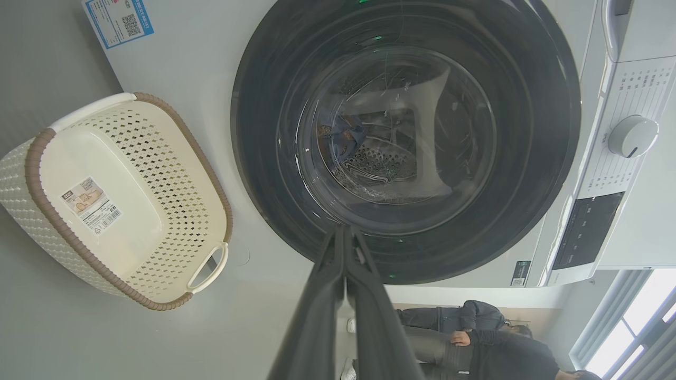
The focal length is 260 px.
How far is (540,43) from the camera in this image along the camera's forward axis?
26.6cm

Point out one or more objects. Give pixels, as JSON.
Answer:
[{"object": "door", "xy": [528, 158]}, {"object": "person", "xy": [476, 337]}]

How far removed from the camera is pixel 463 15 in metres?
0.27

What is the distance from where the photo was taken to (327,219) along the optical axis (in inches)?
18.05

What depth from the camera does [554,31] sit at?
0.843ft

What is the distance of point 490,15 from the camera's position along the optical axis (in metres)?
0.26

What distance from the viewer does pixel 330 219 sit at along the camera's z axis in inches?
18.09

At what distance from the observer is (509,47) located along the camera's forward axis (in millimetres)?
279

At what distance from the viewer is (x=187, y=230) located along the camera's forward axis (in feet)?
1.33
